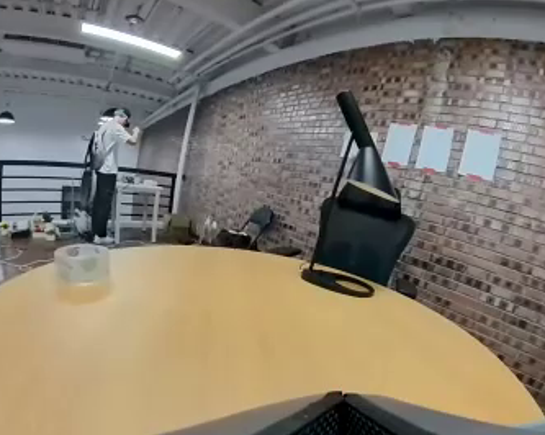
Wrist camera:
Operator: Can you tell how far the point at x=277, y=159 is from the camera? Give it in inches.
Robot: 104.0 in, roughly.
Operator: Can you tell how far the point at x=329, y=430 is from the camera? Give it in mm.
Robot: Looks like 75 mm.
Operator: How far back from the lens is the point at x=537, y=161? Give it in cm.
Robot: 89.5 cm.
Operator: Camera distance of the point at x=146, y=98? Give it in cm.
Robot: It's roughly 557.2 cm from the lens.
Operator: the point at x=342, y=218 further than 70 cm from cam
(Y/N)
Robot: Y
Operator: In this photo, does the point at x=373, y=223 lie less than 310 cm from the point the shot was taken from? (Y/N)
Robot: Y
